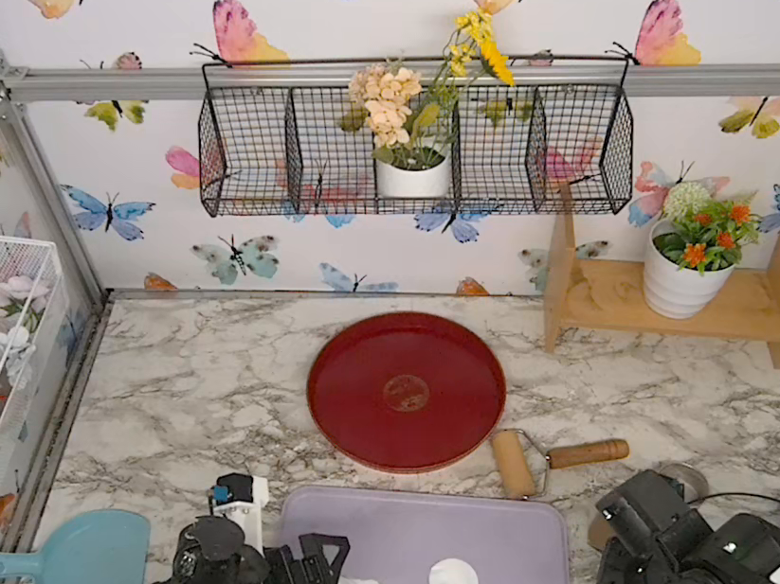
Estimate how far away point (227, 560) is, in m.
0.613
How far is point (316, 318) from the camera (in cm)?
120.8
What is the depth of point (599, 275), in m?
1.175
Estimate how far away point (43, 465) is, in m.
1.081
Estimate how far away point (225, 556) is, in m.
0.608
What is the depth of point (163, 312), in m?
1.221
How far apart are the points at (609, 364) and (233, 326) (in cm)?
61.9
